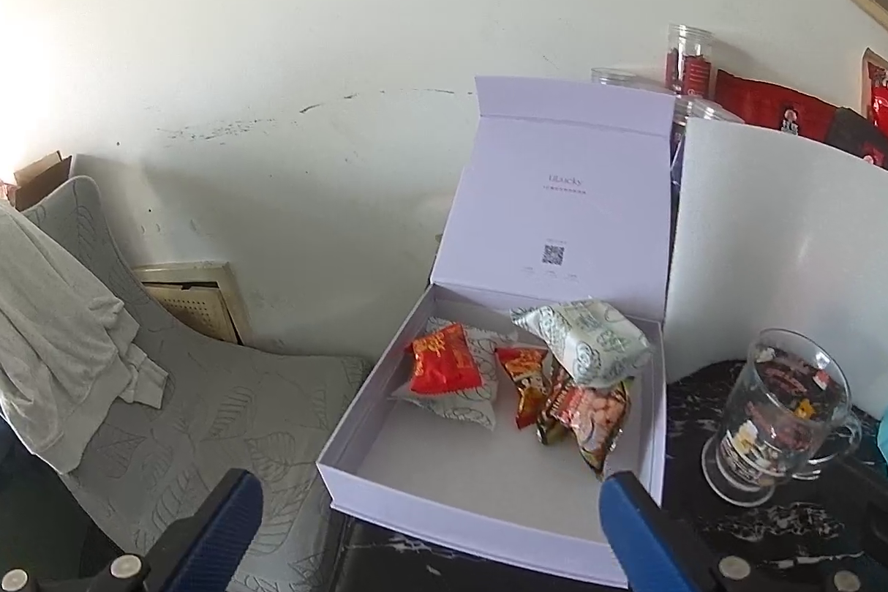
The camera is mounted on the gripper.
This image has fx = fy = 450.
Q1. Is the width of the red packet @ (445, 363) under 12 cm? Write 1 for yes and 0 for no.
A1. 1

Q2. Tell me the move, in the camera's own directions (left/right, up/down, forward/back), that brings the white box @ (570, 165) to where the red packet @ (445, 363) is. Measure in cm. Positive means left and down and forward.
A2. (+13.7, +20.4, -9.1)

